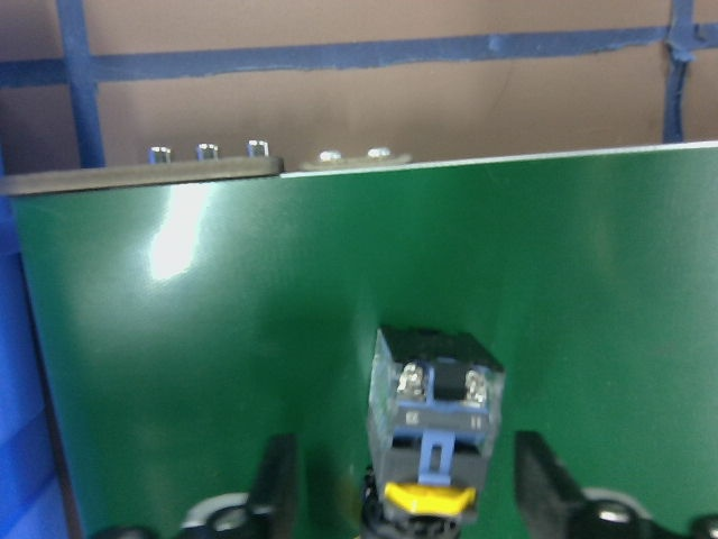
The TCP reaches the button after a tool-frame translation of 1cm right, 2cm up and 2cm back.
